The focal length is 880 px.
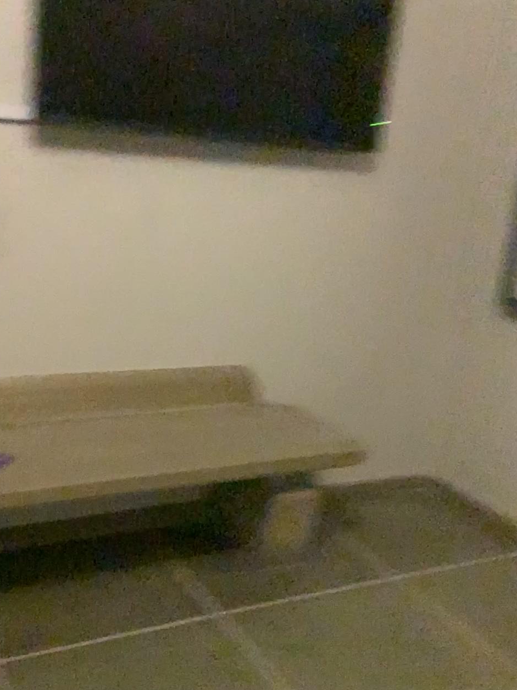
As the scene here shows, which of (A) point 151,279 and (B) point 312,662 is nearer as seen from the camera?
(B) point 312,662

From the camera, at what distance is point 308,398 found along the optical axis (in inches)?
139

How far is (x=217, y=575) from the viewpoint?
2897 mm

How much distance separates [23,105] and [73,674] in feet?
5.32

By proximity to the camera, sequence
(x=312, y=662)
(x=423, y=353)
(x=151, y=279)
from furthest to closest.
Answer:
(x=423, y=353) > (x=151, y=279) > (x=312, y=662)

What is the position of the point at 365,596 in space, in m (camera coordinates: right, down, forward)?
(0.35, 0.83, 2.88)

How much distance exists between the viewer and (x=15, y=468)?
8.16ft

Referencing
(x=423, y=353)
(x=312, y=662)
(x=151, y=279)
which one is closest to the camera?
(x=312, y=662)

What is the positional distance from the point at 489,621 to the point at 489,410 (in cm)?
92

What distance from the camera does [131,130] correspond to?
279 centimetres

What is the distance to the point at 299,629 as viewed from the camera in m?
2.64

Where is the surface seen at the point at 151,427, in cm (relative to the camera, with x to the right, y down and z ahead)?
(-35, 27, 289)

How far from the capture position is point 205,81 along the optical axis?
285cm

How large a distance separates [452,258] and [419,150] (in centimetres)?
46

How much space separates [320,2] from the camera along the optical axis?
9.84ft

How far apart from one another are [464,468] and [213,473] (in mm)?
1346

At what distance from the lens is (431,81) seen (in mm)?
3417

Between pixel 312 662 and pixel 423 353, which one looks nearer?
pixel 312 662

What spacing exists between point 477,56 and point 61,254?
180cm

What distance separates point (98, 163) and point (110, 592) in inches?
53.3

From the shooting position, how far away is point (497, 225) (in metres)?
3.39

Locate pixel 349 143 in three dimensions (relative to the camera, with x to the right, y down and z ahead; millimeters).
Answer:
(327, -727, 3208)
